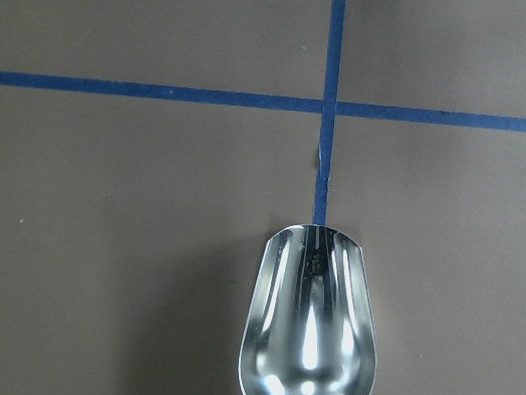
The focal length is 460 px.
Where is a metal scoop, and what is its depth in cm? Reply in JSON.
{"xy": [306, 357], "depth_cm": 34.0}
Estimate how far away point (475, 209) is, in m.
0.360
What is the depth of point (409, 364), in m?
0.369
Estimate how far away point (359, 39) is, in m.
0.347
